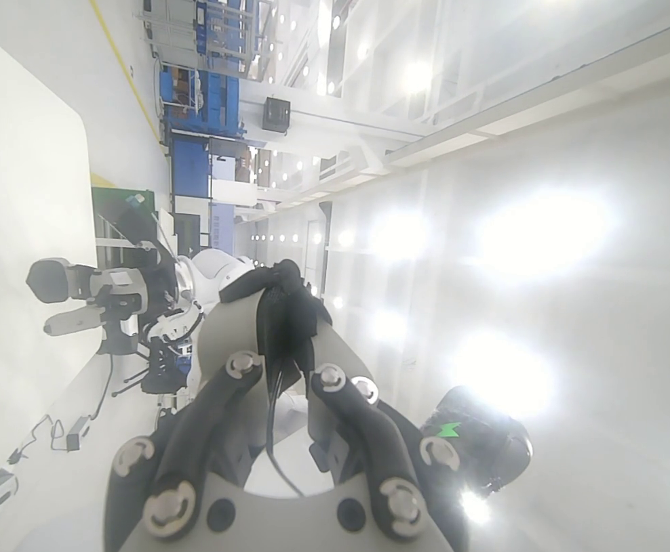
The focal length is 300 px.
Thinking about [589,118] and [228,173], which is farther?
[228,173]

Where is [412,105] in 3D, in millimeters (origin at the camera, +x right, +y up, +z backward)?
(1795, 4139, -8225)

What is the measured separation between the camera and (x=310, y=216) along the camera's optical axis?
30.502 feet

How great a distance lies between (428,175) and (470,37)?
8.646ft

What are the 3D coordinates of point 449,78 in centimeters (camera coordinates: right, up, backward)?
(242.0, 433.7, -757.2)

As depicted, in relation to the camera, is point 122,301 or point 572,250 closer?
point 122,301

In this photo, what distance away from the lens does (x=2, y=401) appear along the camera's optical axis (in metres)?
0.372

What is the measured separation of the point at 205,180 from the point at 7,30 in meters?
5.929

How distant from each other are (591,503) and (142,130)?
31.209 ft

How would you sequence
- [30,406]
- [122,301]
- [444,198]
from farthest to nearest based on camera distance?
[444,198] > [30,406] > [122,301]

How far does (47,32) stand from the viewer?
6.099 ft

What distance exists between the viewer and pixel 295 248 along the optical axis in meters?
9.056

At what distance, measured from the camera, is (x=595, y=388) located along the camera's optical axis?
5.609m

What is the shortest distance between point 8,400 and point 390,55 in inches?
387.86

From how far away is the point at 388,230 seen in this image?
334.35 inches

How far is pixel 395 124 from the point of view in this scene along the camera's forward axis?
27.095 ft

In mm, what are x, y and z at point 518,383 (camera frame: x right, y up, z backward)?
(3503, -2168, -6344)

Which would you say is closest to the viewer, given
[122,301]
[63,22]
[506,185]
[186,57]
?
[122,301]

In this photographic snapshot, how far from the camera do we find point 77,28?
90.53 inches

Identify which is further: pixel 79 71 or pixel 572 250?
pixel 572 250

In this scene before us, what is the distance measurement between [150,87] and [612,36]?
22.832 ft

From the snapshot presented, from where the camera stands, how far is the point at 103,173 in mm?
2823

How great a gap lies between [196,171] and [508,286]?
726.9cm
